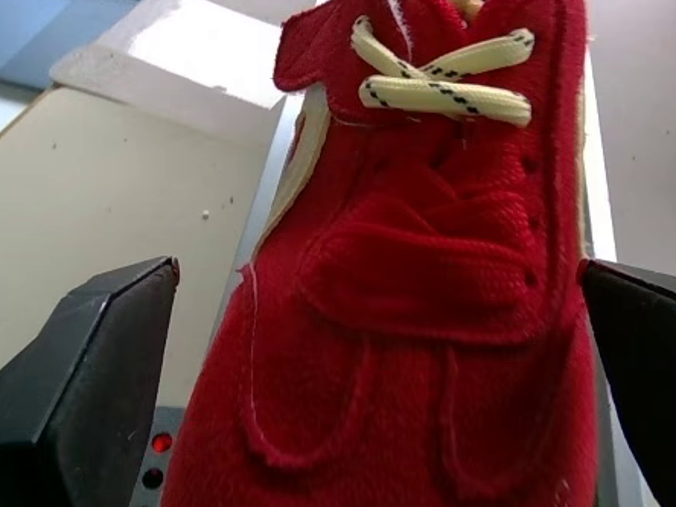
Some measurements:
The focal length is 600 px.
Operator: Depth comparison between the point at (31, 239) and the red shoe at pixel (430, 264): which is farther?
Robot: The point at (31, 239), by depth.
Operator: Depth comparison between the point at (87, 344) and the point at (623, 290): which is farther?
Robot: The point at (623, 290), by depth.
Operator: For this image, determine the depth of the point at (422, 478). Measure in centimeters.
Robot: 8.2 cm from the camera.
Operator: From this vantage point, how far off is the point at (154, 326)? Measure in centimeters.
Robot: About 9.3 cm from the camera.
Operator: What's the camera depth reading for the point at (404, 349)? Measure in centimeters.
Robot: I'd say 9.0 cm.
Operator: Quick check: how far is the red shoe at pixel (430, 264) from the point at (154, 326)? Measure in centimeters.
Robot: The distance is about 4.4 cm.
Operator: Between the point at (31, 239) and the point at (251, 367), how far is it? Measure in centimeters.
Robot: I'd say 17.7 cm.
